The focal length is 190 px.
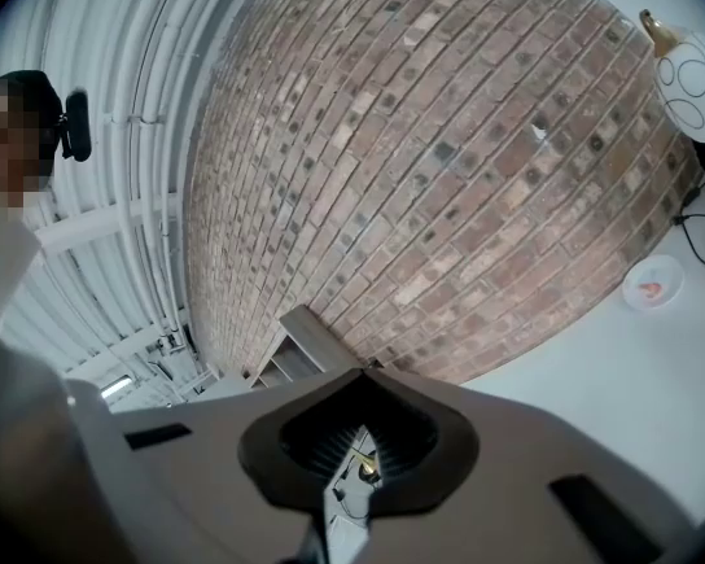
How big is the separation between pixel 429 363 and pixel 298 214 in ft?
2.056

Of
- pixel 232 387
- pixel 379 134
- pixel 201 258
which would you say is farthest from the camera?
pixel 232 387

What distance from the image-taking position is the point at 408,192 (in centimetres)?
41.2

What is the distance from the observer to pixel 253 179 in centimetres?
64.9

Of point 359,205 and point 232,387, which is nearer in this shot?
point 359,205

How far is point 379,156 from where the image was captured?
411 millimetres

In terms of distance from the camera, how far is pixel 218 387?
4.329ft

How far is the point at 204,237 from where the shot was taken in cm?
105.5

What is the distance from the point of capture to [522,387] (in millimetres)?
332

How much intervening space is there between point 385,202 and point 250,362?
1.516 metres

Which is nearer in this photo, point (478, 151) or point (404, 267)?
point (478, 151)

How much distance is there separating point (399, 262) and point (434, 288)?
4.36 inches

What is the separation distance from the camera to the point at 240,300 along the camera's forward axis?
104.8cm

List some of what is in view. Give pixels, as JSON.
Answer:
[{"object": "pale round vessel", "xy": [653, 284]}]

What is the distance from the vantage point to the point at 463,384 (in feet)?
1.717

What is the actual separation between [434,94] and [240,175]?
74.2cm

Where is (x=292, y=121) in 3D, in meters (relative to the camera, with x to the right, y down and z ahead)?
(-0.190, -0.484, 0.480)

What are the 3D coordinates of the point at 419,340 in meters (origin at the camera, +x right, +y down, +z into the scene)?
(0.196, 0.174, 0.551)
